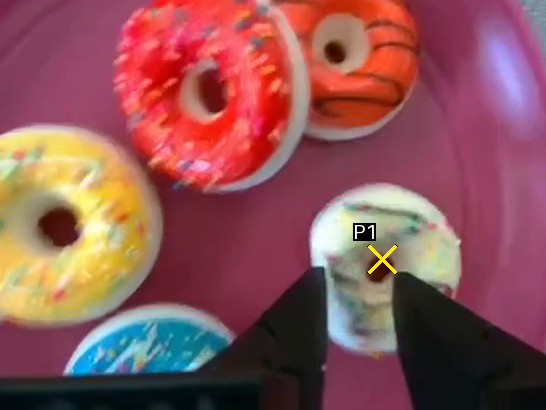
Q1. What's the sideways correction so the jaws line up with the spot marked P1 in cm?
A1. 0.6 cm right

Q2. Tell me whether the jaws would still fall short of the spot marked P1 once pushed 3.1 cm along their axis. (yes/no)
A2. no

